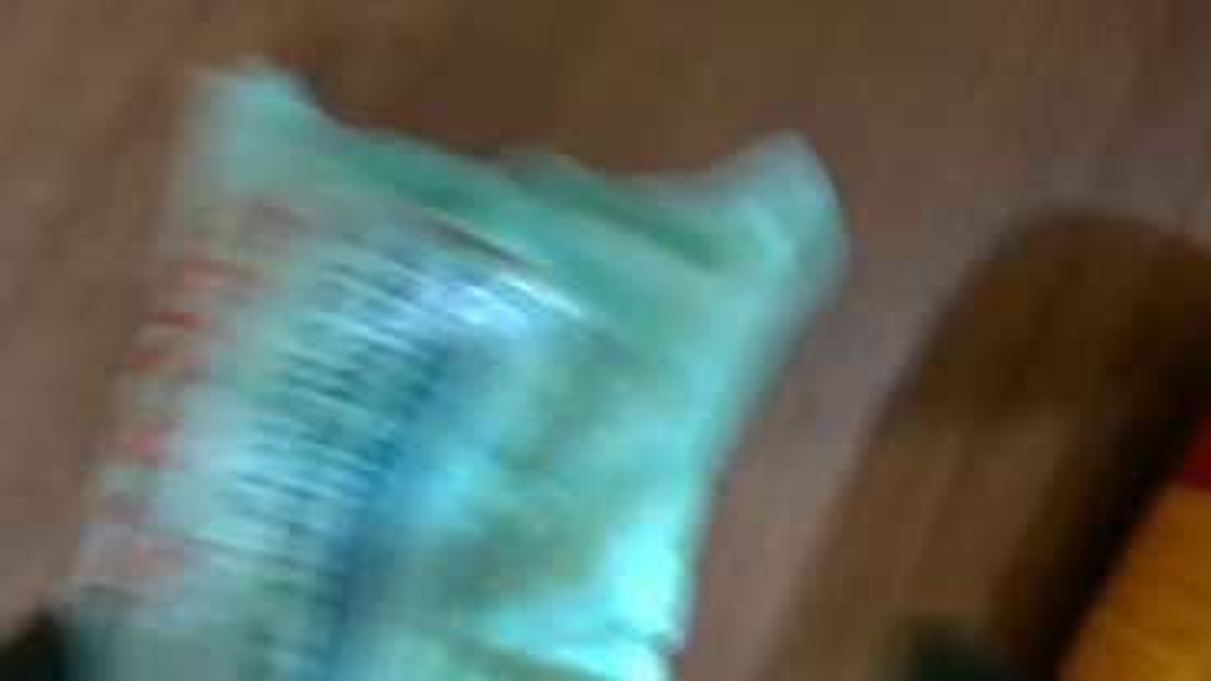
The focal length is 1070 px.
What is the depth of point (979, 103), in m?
0.16
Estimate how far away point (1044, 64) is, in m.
0.17
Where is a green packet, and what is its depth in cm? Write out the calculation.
Position in the image: (459, 340)
Edges: (103, 458), (697, 539)
Span in pixels = √((697 − 103)² + (539 − 458)²) = 599 px
Real span ≈ 8.3 cm
Distance from the camera = focal length × real span / span in pixels = 1070 × 8.3 / 599 = 14.8 cm
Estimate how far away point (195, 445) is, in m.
0.14
